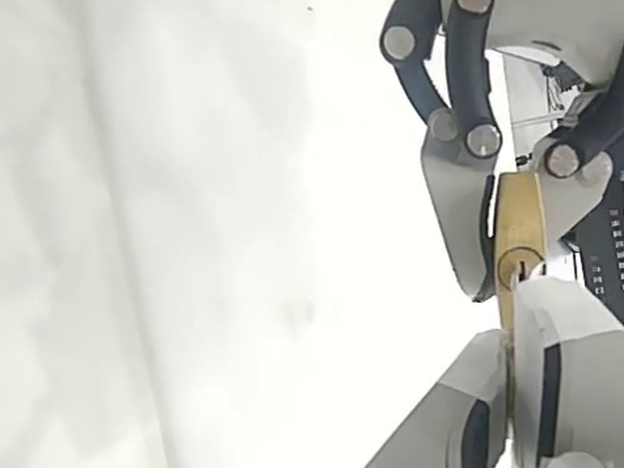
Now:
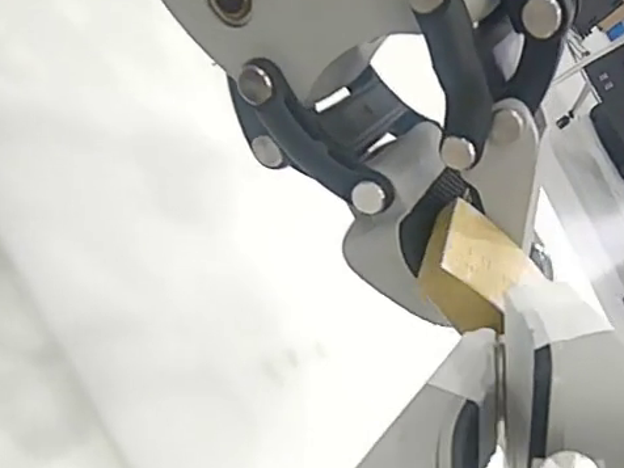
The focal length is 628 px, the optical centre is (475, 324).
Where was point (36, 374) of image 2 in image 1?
[90, 232]
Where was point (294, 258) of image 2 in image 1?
[329, 207]
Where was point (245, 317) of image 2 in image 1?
[279, 248]
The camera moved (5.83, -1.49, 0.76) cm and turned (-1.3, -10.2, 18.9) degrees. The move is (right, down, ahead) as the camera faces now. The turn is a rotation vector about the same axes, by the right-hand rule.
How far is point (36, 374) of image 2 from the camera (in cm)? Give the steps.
Same point in image 1: (90, 232)
Lens distortion: too large to triangulate
Depth by eye ≈ 20.3 cm
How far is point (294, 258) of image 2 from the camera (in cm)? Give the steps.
Same point in image 1: (329, 207)
Lens distortion: small
With the camera's turn undone = (329, 207) rotated by (1.3, 10.2, -18.9) degrees = (410, 230)
Parallax in x = 410 − 294 = 116 px
Pixels from centre = 410 − 475 = -65 px
Depth = (focal length × move right − pixels from centre × move ahead) ÷ parallax = (628 × 5.83 − (-65) × 0.76) ÷ 116 = (3661.24 − (-49.4)) ÷ 116 = 3710.64 ÷ 116 = 32.0 cm
